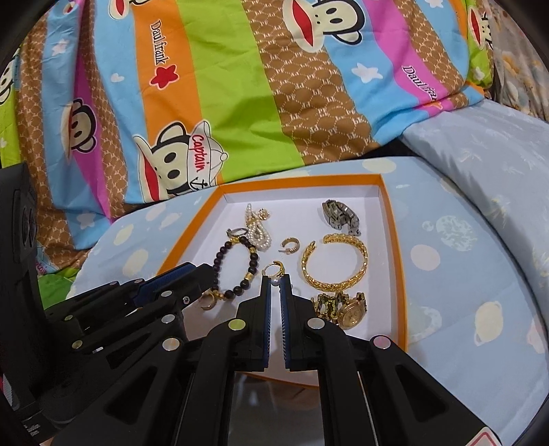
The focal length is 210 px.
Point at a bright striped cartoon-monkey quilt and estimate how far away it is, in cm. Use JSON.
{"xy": [240, 86], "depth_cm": 34.1}
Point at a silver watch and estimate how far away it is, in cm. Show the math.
Location: (340, 213)
Opposite edges: (336, 230), (346, 205)
Size in the image = sqrt((346 - 336)^2 + (230 - 205)^2) = 27 px
Actual size ≈ 2.6 cm
Depth = focal length * actual size / size in the image = 210 * 2.6 / 27 = 20.2 cm
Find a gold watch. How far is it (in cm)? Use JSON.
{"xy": [347, 307], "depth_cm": 13.0}
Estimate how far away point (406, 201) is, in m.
0.21
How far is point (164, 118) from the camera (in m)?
0.36
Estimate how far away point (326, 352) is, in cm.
6.1
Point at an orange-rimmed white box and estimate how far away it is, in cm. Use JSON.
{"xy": [395, 240], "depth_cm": 14.6}
